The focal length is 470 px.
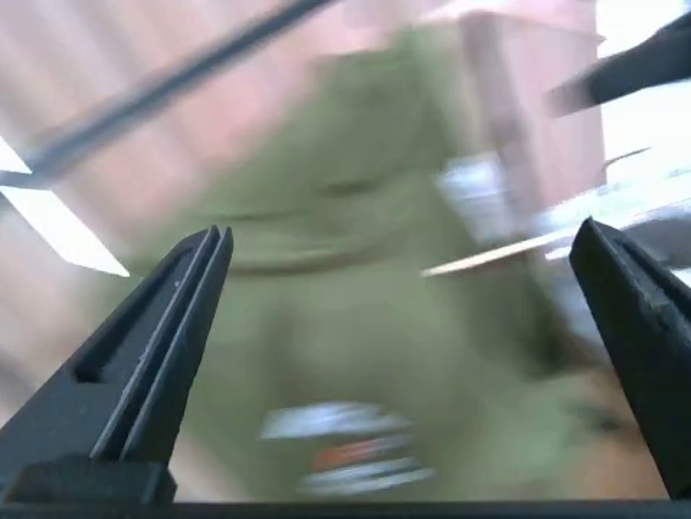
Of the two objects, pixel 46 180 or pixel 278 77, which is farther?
pixel 278 77

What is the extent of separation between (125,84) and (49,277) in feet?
1.051

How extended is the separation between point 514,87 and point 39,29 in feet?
3.185

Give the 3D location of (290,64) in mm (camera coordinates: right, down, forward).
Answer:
(-99, -352, 846)

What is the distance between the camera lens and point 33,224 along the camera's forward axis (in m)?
0.694

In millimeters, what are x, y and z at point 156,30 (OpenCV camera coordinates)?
(-289, -351, 726)

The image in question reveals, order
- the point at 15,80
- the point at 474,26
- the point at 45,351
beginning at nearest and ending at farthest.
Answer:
the point at 15,80 < the point at 45,351 < the point at 474,26

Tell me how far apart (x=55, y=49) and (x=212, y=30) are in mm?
224

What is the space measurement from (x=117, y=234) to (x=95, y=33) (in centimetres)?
29.4

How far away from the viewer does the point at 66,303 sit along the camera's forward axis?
2.543ft

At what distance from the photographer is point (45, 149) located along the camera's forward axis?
687 millimetres

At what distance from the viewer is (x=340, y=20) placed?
86.5cm

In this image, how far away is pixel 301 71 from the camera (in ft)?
2.840

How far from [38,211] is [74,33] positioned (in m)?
0.255

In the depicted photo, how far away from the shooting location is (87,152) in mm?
728

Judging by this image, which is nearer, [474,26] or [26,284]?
[26,284]

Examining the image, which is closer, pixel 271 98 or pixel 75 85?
pixel 75 85

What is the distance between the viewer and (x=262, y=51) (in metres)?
0.812

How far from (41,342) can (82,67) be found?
437 millimetres

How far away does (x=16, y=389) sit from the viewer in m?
0.757

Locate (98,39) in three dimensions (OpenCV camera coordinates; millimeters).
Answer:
(-354, -316, 684)

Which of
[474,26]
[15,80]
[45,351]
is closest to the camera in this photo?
[15,80]

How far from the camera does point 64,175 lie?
0.707 meters
